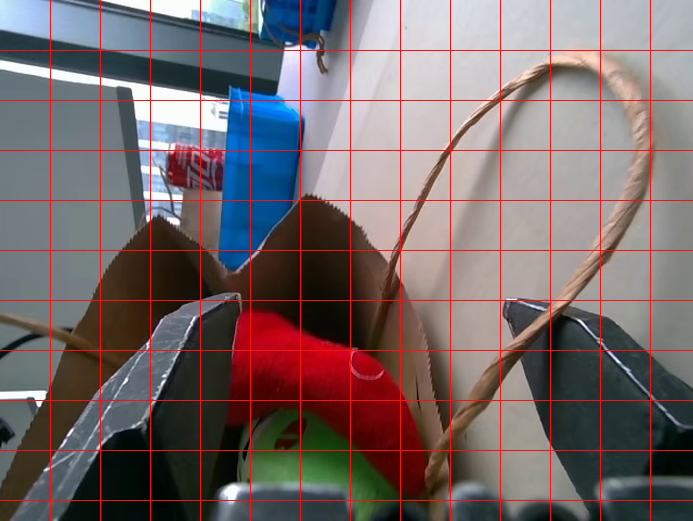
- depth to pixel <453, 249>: 15.3 centimeters
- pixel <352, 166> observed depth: 28.9 centimeters
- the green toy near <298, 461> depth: 13.7 centimeters
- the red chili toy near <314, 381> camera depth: 13.8 centimeters
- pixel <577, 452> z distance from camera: 7.6 centimeters
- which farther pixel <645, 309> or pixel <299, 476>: pixel <299, 476>
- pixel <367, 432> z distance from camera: 12.8 centimeters
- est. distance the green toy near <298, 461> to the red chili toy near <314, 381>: 2.6 centimeters
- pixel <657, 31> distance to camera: 8.7 centimeters
